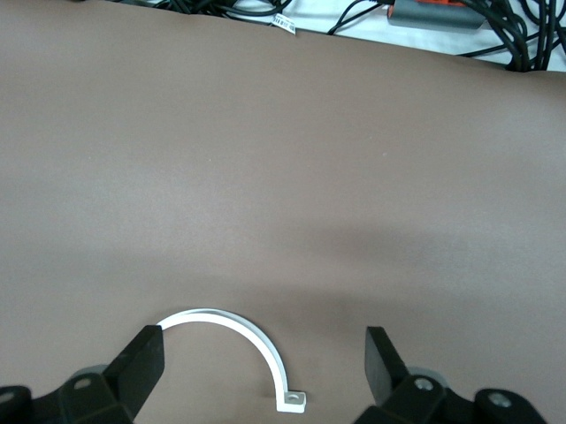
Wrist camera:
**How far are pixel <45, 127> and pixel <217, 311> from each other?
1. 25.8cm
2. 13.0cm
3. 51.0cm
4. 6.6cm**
1

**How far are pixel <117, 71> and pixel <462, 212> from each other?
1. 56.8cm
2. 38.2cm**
2

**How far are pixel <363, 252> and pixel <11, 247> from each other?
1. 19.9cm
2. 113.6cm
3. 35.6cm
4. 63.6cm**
3

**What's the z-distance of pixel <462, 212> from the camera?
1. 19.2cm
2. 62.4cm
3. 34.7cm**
3

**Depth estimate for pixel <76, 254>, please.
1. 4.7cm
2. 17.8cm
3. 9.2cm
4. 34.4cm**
4

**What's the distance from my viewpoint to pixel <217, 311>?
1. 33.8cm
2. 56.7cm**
1

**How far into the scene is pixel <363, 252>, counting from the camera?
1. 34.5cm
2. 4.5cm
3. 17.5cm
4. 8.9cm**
1

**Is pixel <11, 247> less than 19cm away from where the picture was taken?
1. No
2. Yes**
1

